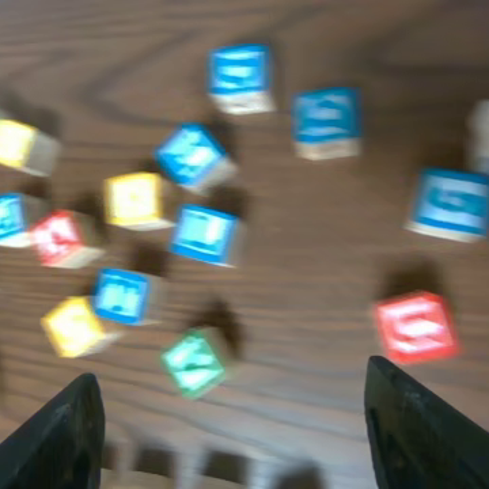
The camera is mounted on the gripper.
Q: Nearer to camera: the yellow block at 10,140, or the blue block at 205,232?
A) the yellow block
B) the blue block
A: B
